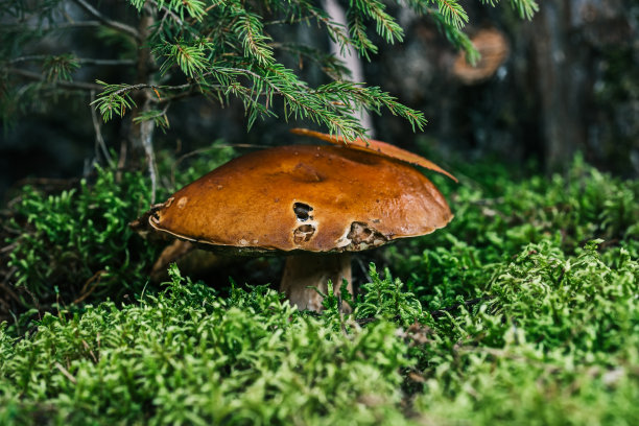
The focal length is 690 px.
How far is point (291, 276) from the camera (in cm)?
32.0
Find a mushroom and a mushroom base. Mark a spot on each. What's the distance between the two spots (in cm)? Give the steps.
Mushroom: at (305, 210), depth ≈ 27.2 cm
Mushroom base: at (315, 278), depth ≈ 31.6 cm
Difference in the image plane ≈ 3.1 cm
Depth difference = 31.6 − 27.2 = 4.4 cm
Total distance = √(difference in the image plane² + depth difference²) = √(3.1² + 4.4²) = 5.4 cm
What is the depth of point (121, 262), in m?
0.365
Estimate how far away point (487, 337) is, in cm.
24.8
